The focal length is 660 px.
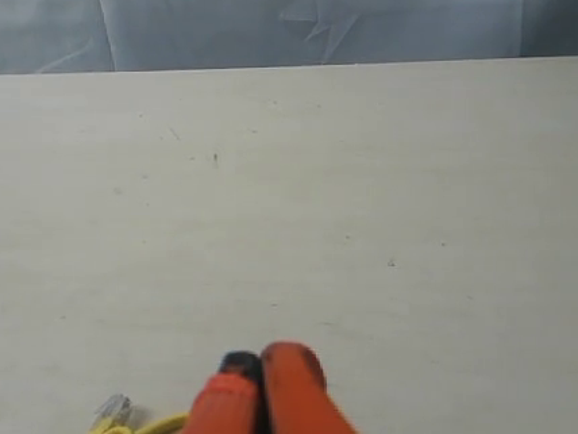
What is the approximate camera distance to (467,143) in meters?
0.554

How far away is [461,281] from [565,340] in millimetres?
67

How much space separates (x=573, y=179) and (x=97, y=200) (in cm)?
35.3

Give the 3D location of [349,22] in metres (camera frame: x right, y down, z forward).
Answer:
(0.066, -0.214, 0.742)

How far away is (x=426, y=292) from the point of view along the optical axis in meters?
0.407

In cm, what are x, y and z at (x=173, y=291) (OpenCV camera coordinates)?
(-7.2, 4.6, 41.0)

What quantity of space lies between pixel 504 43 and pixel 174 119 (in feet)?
1.257

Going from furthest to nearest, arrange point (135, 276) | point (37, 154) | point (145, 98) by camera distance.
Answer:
point (145, 98), point (37, 154), point (135, 276)

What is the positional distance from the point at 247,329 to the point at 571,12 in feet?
1.794

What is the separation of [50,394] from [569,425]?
260 mm

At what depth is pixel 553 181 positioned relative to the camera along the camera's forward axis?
1.652 feet

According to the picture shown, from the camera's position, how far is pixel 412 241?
44.8 centimetres

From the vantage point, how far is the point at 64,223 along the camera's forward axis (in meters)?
0.470

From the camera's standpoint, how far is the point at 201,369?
14.08 inches

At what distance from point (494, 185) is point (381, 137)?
4.27 inches

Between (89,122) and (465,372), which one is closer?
(465,372)

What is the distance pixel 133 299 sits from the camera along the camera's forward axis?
1.325 feet

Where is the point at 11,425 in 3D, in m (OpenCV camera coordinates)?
(-0.139, 0.104, 0.329)

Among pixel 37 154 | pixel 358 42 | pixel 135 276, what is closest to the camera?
pixel 135 276

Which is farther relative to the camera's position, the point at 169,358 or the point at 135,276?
the point at 135,276

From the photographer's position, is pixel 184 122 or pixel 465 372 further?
pixel 184 122

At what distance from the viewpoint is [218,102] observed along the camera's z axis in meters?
0.629

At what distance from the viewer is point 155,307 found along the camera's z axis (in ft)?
1.306
